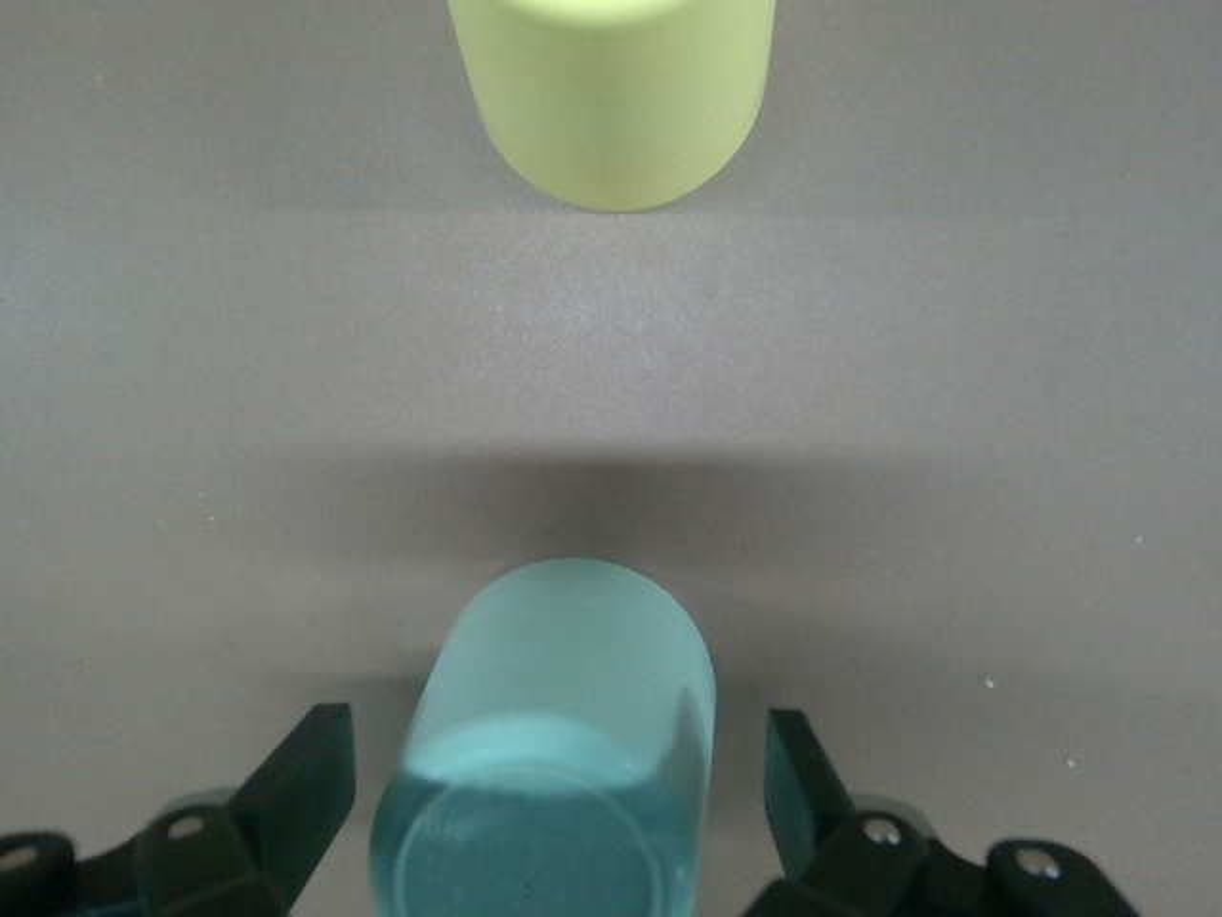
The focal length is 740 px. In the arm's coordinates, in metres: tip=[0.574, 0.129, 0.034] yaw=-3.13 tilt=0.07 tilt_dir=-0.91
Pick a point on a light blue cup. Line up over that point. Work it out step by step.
Light blue cup: at (548, 788)
Going straight down, the gripper lands at: (567, 730)
Gap right in the picture ≈ 0.002 m
Gap up in the picture ≈ 0.012 m, ignoring height (the point only appears below the landing spot because of the viewpoint)
Picture right, in the arm's axes = (cos(yaw), sin(yaw)) = (cos(-3.13), sin(-3.13)) = (-1.000, -0.012)
Picture up, in the arm's axes = (-sin(yaw), cos(yaw)) = (0.012, -1.000)
Move = gap right · picture right + gap up · picture up = 0.002 · (-1.000, -0.012) + 0.012 · (0.012, -1.000) = (-0.002, -0.012) m
New position = tip + move = (0.574, 0.129) + (-0.002, -0.012) = (0.572, 0.117) m
Distance to move = √((-0.002)² + (-0.012)²) = 0.012 m
Lined up to begin with (within 0.02 m)? 0.012 < 0.02, so yes
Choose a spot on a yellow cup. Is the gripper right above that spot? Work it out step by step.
Yellow cup: at (617, 104)
Going straight down, the gripper lands at: (567, 730)
Gap right in the picture ≈ 0.015 m
Gap up in the picture ≈ 0.130 m
Picture right, in the arm's axes = (cos(yaw), sin(yaw)) = (cos(-3.13), sin(-3.13)) = (-1.000, -0.012)
Picture up, in the arm's axes = (-sin(yaw), cos(yaw)) = (0.012, -1.000)
Move = gap right · picture right + gap up · picture up = 0.015 · (-1.000, -0.012) + 0.130 · (0.012, -1.000) = (-0.013, -0.130) m
New position = tip + move = (0.574, 0.129) + (-0.013, -0.130) = (0.561, -0.001) m
Distance to move = √((-0.013)² + (-0.130)²) = 0.131 m
Lined up (within 0.02 m)? 0.131 ≥ 0.02, so no
